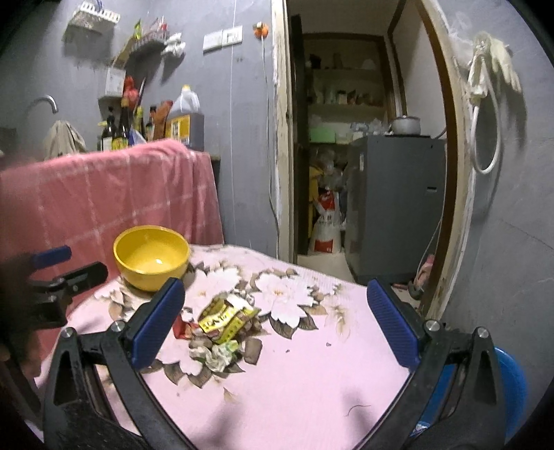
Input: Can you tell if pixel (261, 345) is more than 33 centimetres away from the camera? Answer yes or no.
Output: no
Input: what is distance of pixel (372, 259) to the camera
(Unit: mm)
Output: Close to 1074 millimetres.
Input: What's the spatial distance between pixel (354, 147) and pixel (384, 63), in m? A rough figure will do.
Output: Around 1.18 metres.
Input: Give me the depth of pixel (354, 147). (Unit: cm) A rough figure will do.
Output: Looks like 118 centimetres.
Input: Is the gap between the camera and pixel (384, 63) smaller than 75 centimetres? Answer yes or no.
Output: no
